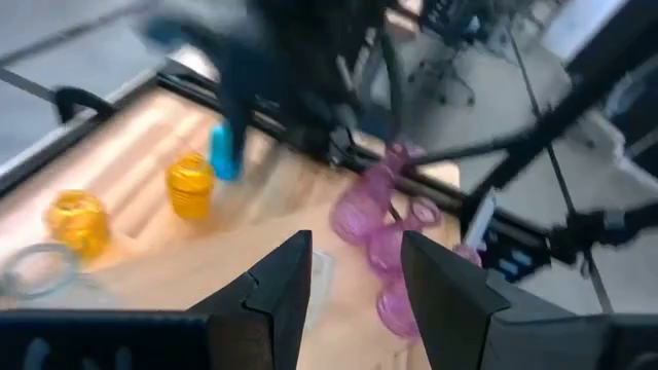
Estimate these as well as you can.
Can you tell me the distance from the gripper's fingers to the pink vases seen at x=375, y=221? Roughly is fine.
12 inches
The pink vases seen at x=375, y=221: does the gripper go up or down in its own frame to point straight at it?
down
